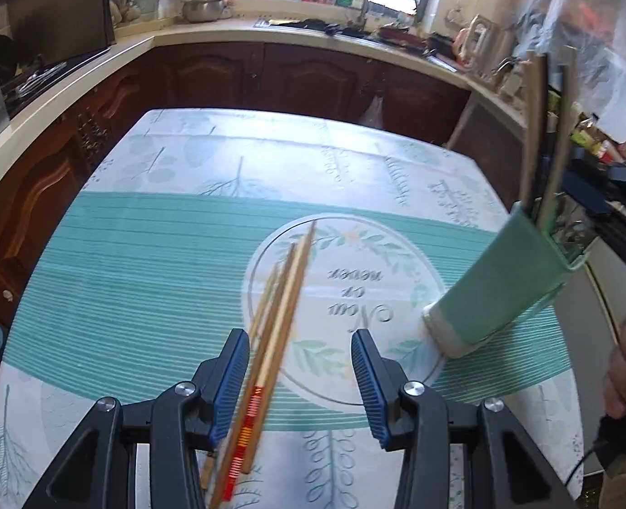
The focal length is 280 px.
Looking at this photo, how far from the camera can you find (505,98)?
0.691 meters

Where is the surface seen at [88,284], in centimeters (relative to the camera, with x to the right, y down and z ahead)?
(-21.0, 2.7, 19.9)

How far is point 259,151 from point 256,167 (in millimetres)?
39

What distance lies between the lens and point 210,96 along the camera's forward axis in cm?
75.0

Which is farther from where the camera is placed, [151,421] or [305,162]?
[305,162]

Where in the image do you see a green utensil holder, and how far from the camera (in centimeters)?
[508,287], 16.4 centimeters

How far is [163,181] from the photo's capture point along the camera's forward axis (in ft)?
0.975

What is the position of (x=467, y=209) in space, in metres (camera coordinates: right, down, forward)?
(0.239, -0.070, 0.381)

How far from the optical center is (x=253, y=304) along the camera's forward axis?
0.227 m

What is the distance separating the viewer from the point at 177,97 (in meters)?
0.725

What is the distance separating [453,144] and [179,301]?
1.048 m

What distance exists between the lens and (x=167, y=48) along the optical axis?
585 millimetres

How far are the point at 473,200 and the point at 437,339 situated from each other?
28.1cm

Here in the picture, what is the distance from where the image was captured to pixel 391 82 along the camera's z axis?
0.783m

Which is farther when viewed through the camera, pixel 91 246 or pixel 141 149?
pixel 141 149

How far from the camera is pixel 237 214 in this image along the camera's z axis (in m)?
0.285

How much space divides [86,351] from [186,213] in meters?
0.173

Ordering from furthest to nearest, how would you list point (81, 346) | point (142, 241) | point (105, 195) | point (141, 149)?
point (141, 149) → point (105, 195) → point (142, 241) → point (81, 346)
